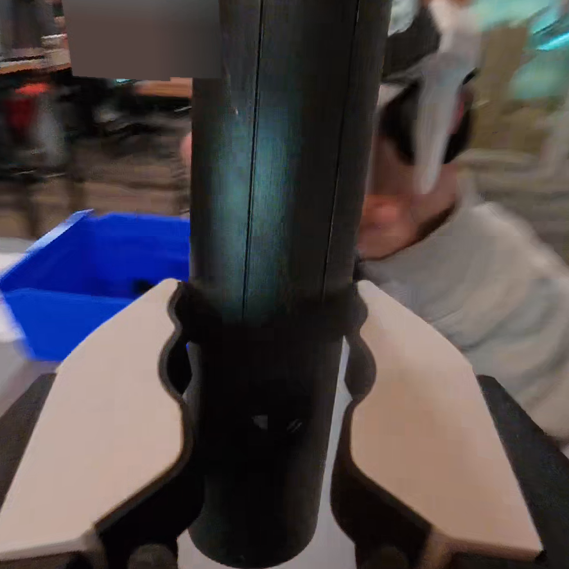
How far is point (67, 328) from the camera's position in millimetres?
477

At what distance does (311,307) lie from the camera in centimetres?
11.2

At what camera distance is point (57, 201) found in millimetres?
2844

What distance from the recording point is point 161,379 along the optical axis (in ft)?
0.288

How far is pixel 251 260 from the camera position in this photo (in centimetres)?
10.7

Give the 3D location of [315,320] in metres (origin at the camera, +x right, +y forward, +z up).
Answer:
(0.008, 0.114, -0.010)

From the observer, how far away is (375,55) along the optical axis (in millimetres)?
101

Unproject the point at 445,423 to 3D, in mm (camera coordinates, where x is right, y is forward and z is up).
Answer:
(29, 79, -25)

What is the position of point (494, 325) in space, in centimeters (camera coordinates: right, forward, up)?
(15.4, 33.5, -3.2)

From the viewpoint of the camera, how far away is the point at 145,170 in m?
3.418

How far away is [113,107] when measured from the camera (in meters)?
4.550

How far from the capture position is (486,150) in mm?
4326
